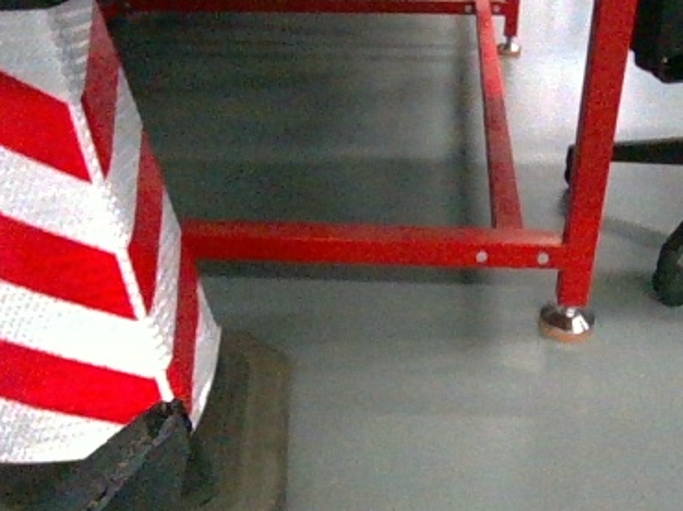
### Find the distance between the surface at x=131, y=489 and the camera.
about 89 mm

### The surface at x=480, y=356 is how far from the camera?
about 1015 mm

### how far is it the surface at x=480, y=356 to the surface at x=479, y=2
about 1477 mm

